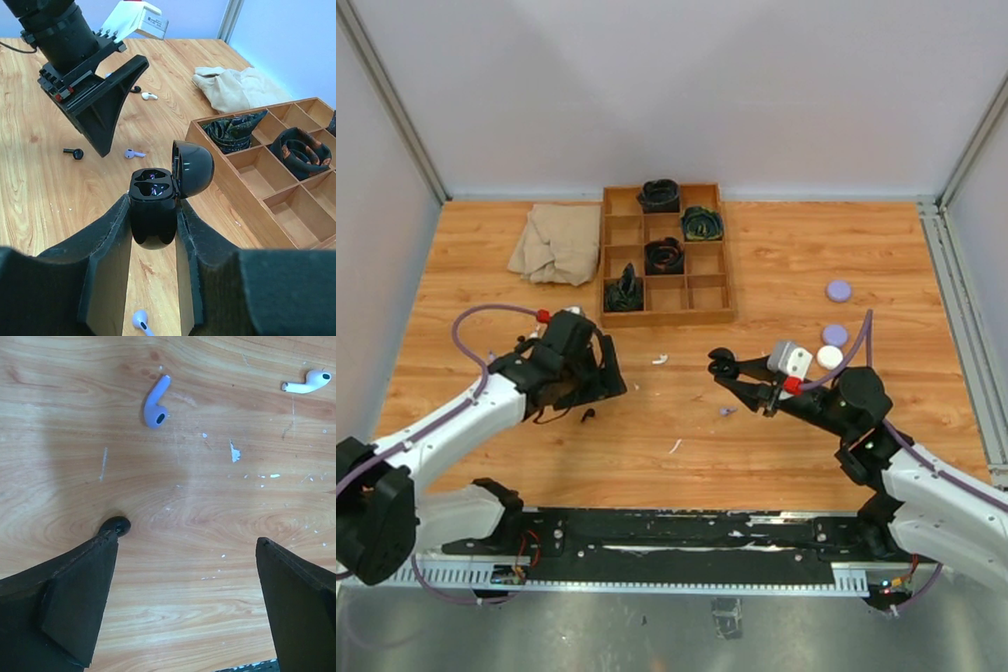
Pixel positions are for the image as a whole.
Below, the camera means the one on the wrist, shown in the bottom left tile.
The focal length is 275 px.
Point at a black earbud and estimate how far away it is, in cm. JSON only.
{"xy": [115, 524], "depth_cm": 18.6}
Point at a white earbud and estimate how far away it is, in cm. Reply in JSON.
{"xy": [307, 385], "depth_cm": 19.5}
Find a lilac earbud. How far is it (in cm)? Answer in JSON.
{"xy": [154, 403], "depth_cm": 16.8}
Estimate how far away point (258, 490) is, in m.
0.220
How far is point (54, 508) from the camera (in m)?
0.176
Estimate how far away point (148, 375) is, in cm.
16.6
